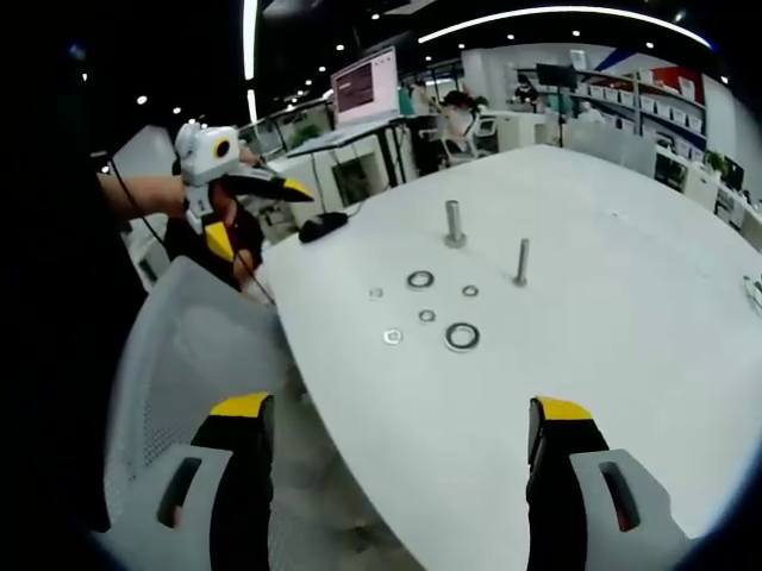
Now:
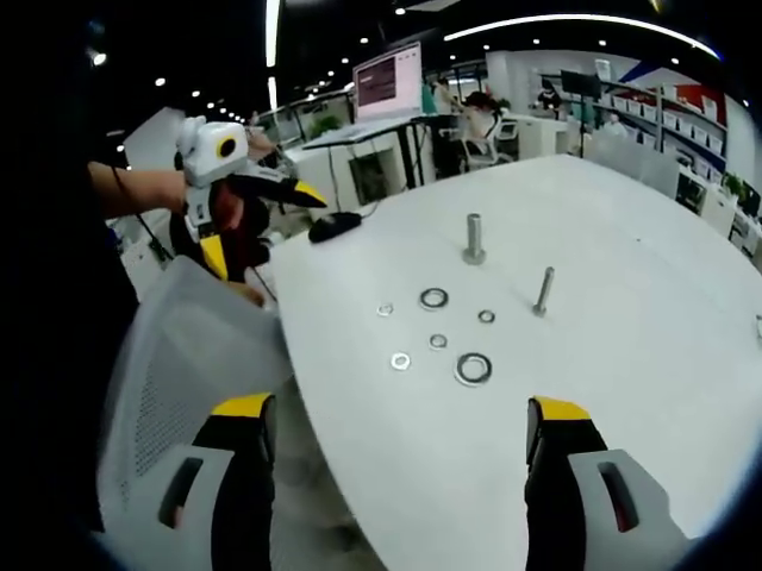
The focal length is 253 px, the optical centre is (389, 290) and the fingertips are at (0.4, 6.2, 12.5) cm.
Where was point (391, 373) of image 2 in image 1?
[384, 348]
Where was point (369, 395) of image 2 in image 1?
[366, 370]
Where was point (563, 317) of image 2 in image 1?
[543, 286]
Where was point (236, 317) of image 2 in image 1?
[235, 314]
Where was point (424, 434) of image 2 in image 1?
[420, 400]
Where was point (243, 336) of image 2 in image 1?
[242, 333]
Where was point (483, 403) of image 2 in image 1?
[474, 372]
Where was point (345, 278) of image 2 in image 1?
[336, 271]
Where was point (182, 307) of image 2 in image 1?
[183, 308]
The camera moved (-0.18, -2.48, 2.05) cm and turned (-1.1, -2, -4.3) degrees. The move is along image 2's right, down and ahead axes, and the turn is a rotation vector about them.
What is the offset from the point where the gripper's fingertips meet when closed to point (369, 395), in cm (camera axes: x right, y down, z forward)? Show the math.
Match in image 1: (366, 370)
Lens distortion: too large to triangulate
Estimated depth ~ 21.6 cm
Right of the camera ~ -1.8 cm
Down from the camera ~ 9.5 cm
Offset = (right, down, depth) - fingertips = (-1.8, 9.5, 21.6) - (0.4, 6.2, 12.5) = (-2.2, 3.3, 9.1) cm
Between the fingers? no
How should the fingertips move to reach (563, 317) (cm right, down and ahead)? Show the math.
Match in image 1: (543, 286)
Lens distortion: too large to triangulate
Estimated depth ~ 23.0 cm
Right of the camera ~ 19.1 cm
Down from the camera ~ 2.9 cm
Offset = (right, down, depth) - fingertips = (19.1, 2.9, 23.0) - (0.4, 6.2, 12.5) = (18.7, -3.3, 10.5) cm
Between the fingers? no
